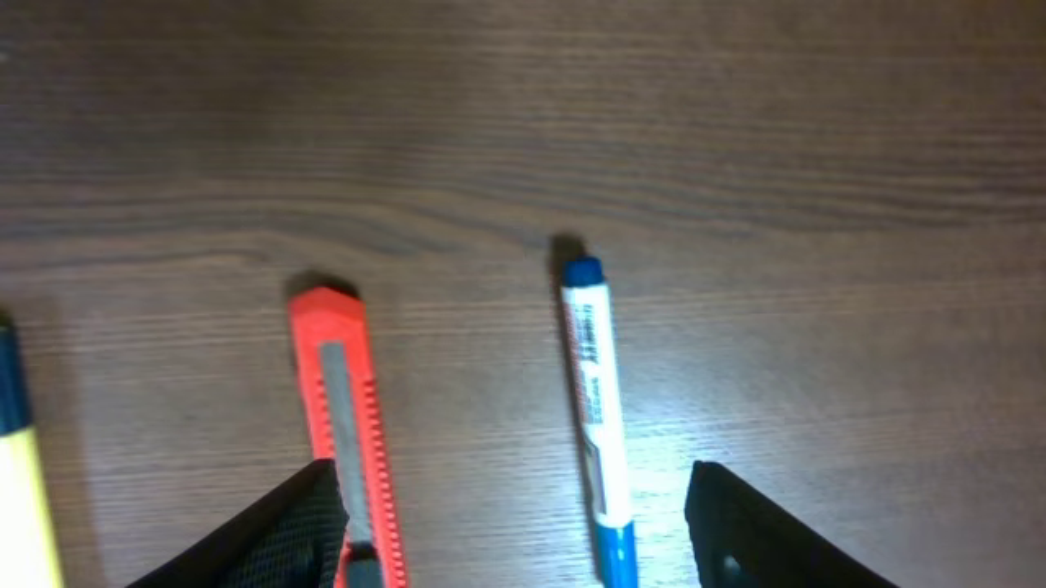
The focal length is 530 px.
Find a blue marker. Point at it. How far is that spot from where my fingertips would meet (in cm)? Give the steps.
Where the fingertips would meet: pixel (517, 487), depth ≈ 9.5 cm
Blue marker: pixel (592, 407), depth ≈ 18.8 cm
Ahead = object depth - fingertip depth = 18.8 - 9.5 = 9.3 cm
Right of the fingertips ≈ 2.6 cm
Down from the fingertips ≈ 0.6 cm
Total distance = √(ahead² + right² + down²) = √(9.3² + 2.6² + 0.6²) = 9.7 cm
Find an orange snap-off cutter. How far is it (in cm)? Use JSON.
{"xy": [348, 433], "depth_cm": 18.3}
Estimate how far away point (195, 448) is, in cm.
18.5
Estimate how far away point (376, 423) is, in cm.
18.5
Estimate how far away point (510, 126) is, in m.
0.180
